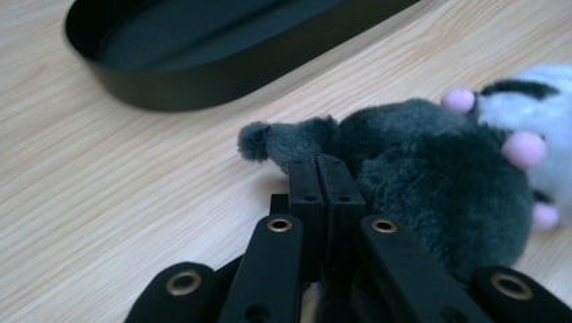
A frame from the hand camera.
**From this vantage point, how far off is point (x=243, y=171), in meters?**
Close to 0.146 meters.

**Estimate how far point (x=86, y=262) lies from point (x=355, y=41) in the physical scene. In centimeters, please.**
19.3 centimeters

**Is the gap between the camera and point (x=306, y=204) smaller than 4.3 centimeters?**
No.

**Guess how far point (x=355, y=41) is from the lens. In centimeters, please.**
Roughly 19.5 centimeters.

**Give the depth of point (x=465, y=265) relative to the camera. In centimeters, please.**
Somewhere near 7.9 centimeters.

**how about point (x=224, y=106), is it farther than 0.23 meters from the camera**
No.

